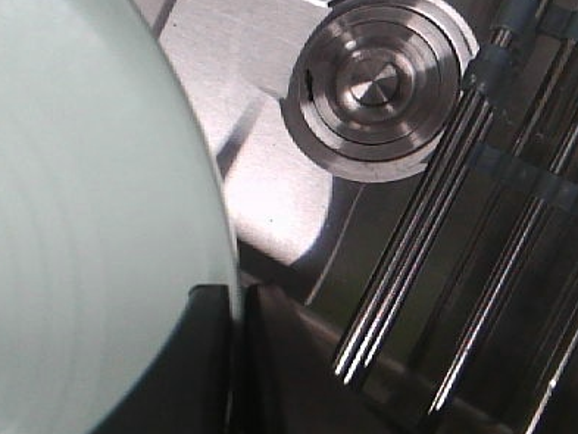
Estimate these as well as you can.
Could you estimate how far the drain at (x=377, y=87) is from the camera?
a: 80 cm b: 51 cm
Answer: b
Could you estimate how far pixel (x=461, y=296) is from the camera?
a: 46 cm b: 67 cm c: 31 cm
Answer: a
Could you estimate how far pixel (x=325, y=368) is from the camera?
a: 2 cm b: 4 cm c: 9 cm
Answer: c
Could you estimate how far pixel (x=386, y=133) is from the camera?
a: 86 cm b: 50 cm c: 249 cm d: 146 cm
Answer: b
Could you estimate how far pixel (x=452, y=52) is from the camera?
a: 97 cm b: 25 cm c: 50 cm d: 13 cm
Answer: c
